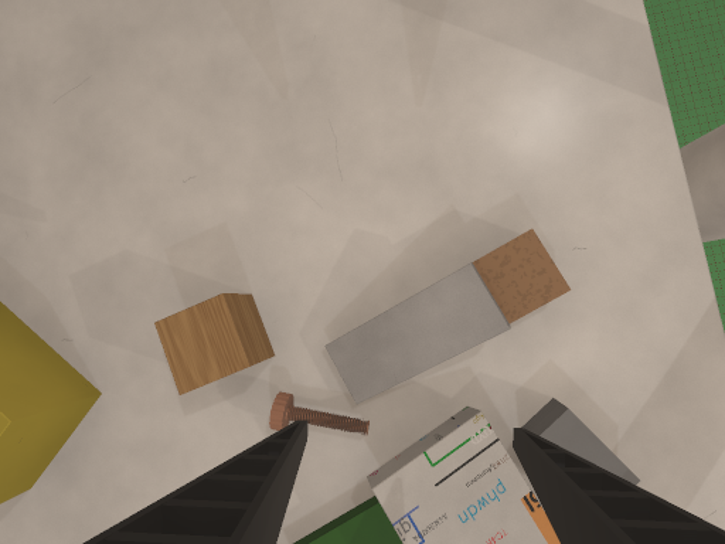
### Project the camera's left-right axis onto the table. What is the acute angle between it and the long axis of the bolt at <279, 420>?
about 9°

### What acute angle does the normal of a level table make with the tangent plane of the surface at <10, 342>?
about 0°

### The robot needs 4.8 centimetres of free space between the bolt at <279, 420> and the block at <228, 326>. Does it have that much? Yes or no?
no

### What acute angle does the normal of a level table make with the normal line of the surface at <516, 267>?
about 0°

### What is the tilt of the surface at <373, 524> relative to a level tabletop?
about 0°

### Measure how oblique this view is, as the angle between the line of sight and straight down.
about 8°

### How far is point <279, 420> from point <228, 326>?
about 6.9 centimetres

